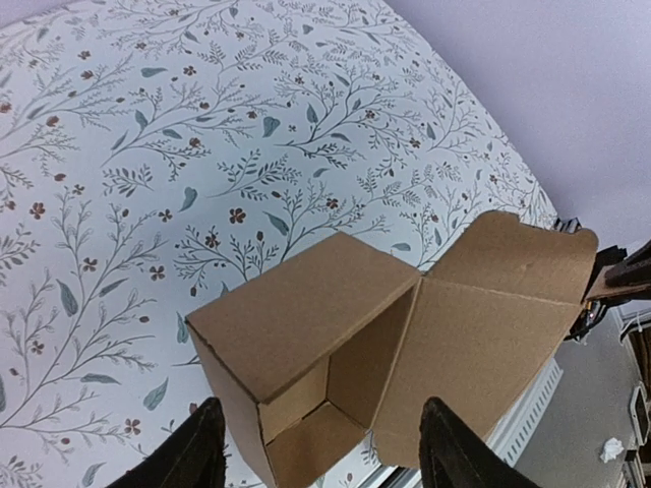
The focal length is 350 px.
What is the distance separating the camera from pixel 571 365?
1.459ft

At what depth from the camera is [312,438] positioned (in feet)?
0.822

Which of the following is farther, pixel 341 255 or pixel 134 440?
pixel 134 440

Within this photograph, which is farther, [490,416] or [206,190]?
[206,190]

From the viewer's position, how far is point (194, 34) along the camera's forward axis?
0.390m

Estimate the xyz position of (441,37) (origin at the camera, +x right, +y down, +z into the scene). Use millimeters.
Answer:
(262, -443, 643)

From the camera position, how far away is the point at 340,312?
0.441ft

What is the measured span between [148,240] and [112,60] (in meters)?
0.243

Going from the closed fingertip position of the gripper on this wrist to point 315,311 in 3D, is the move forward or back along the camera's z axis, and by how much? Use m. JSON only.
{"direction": "forward", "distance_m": 0.042}

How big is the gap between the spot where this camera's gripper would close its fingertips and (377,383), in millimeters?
139

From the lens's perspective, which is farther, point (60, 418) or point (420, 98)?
point (420, 98)

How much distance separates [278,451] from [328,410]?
0.057 m

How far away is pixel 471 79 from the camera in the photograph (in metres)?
0.643

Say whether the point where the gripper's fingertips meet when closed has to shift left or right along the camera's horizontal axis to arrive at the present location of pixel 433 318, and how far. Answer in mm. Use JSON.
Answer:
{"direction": "right", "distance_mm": 57}

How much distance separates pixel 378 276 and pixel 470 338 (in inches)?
2.57

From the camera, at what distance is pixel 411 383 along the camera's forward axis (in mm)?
202

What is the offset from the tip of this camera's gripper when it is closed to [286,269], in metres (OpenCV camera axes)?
(-0.016, -0.039, 0.061)

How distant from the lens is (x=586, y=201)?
0.570m

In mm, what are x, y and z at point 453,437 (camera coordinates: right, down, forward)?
(31, 47, 69)

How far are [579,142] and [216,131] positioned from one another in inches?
25.28

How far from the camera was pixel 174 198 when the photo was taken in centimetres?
30.6

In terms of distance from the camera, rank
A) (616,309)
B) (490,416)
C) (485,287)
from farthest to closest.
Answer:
(616,309) > (490,416) > (485,287)

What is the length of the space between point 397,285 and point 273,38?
439 millimetres

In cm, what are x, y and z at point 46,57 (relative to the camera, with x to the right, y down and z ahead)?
(-34.1, -22.4, 29.4)

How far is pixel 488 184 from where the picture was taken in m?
0.507

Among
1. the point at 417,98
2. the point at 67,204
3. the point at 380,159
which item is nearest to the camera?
the point at 67,204

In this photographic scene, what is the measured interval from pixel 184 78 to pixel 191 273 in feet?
0.772
